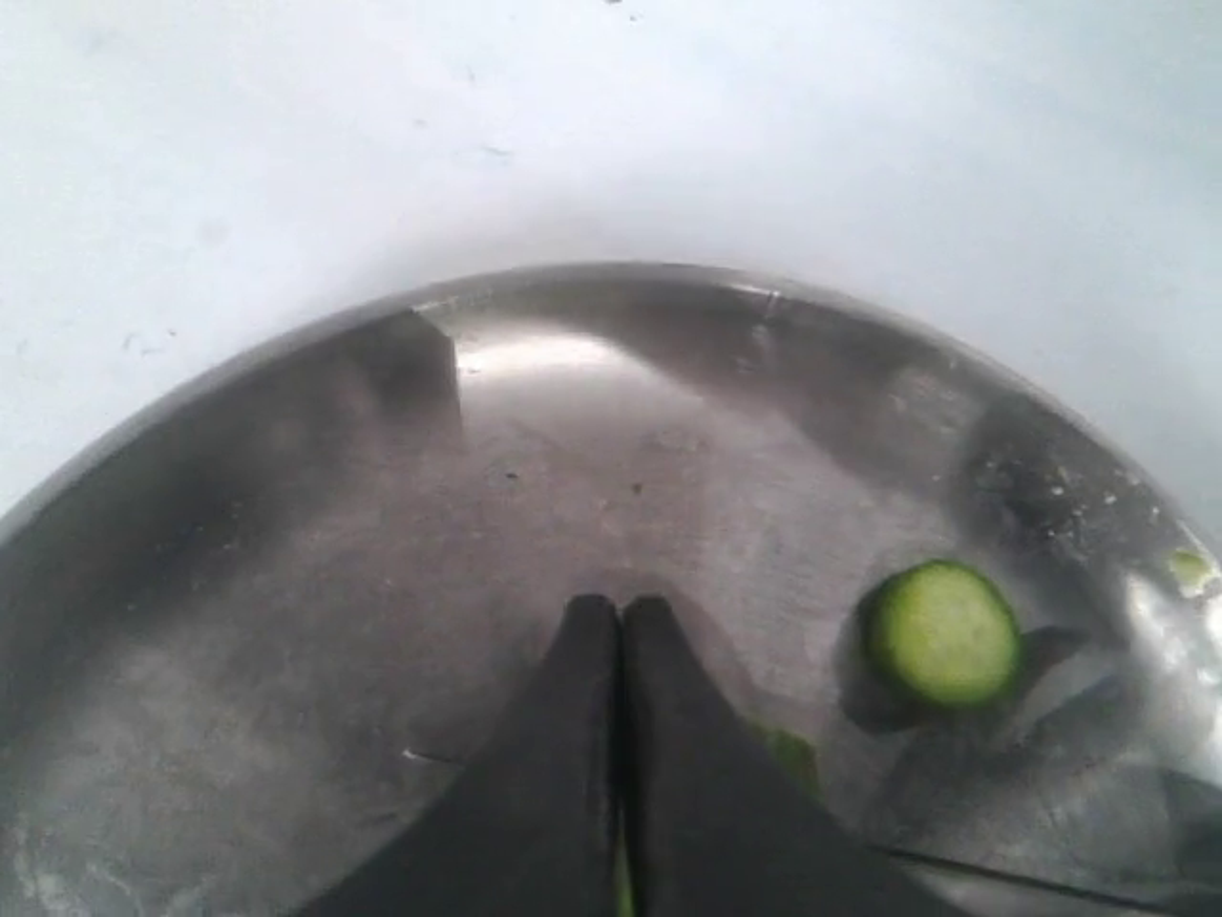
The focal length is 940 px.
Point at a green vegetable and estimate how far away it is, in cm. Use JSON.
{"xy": [944, 639], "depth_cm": 16.5}
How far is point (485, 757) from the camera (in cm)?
8.0
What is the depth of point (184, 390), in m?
0.159
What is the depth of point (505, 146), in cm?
18.9
